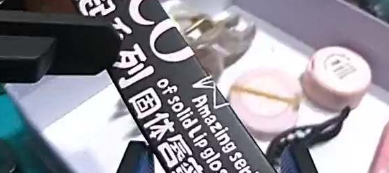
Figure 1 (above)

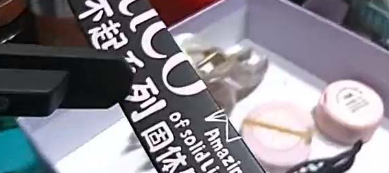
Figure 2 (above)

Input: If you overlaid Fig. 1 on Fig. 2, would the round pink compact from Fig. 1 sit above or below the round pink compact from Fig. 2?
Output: Above
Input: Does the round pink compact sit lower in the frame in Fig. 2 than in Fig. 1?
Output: Yes
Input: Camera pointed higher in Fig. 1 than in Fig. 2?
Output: No
